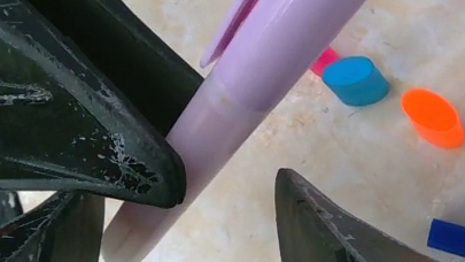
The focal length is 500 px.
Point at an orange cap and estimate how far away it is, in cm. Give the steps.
Pixel: (432, 115)
Edges: (415, 130), (452, 106)
Size in the image = √((452 − 415)² + (130 − 106)²) = 44 px
Physical size ≈ 1.8 cm
Depth = focal length × physical size / size in the image = 500 × 1.8 / 44 = 20.5 cm
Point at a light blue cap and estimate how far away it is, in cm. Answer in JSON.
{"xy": [355, 78], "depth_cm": 23.7}
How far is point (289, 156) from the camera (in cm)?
27.5
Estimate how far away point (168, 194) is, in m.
0.104
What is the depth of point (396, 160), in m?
0.245
